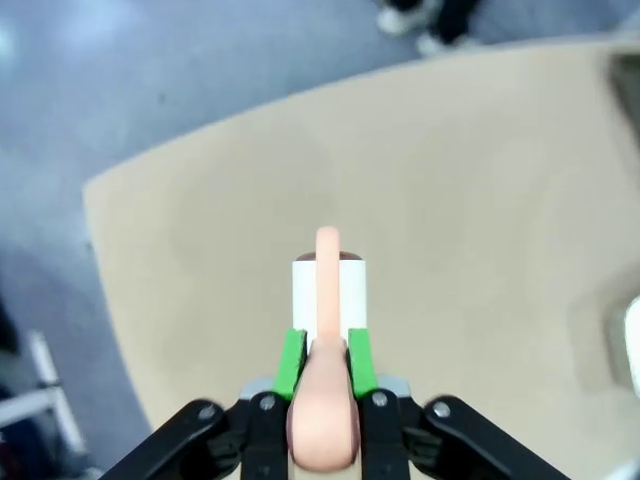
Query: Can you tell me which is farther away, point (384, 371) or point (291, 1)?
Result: Point (291, 1)
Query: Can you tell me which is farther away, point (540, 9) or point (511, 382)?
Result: Point (540, 9)
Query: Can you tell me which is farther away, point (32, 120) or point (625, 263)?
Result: Point (32, 120)
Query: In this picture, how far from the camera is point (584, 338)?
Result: ~372 mm
